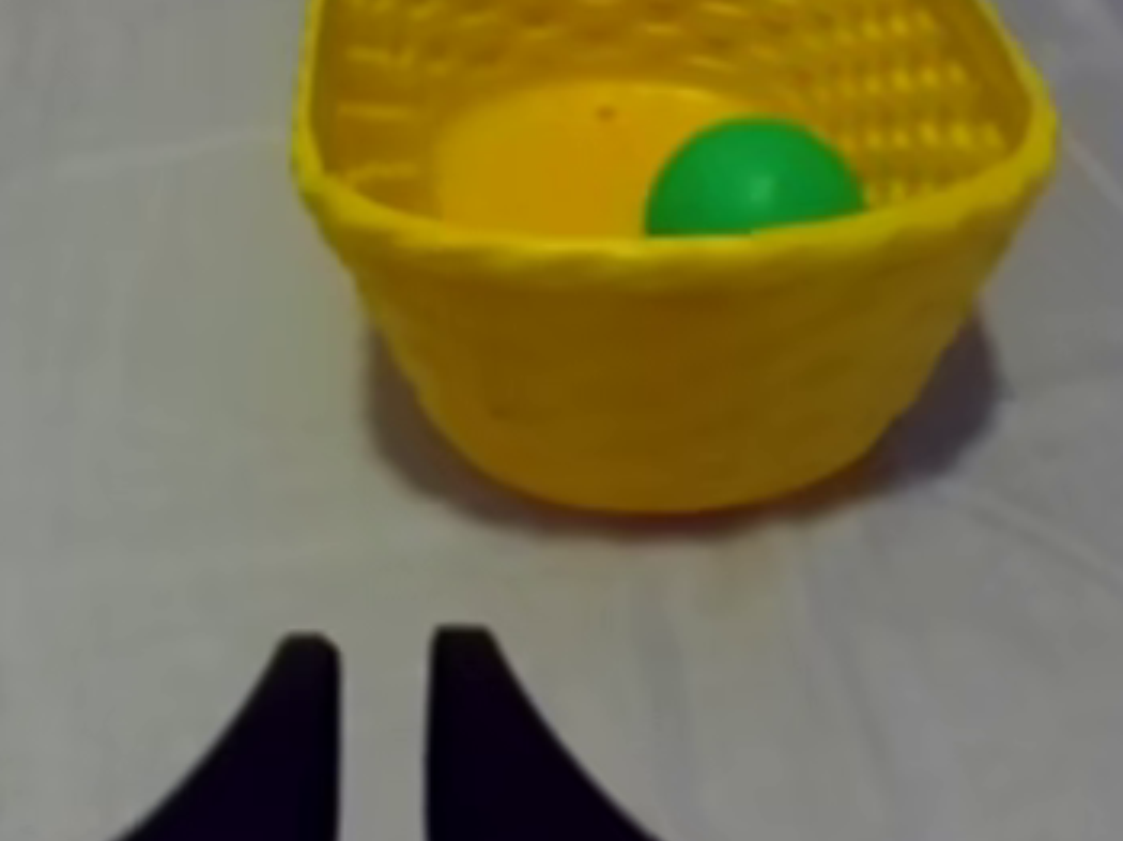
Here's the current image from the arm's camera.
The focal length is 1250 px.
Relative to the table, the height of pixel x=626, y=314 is 0.085 meters.
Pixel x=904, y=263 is 0.092 meters above the table.
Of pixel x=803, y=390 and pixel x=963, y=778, pixel x=963, y=778 is lower.
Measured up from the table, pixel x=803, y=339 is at 0.074 meters.
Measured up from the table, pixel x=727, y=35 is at 0.023 meters.
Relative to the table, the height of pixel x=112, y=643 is 0.000 meters.
